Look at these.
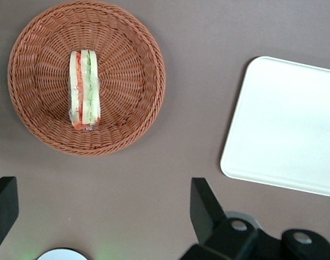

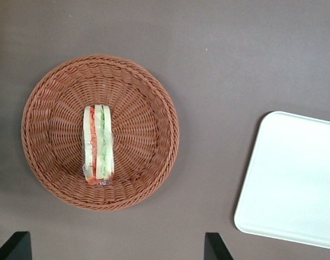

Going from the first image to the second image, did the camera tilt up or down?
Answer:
up
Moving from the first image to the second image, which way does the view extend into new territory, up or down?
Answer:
up
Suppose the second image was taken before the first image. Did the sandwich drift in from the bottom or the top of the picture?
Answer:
the bottom
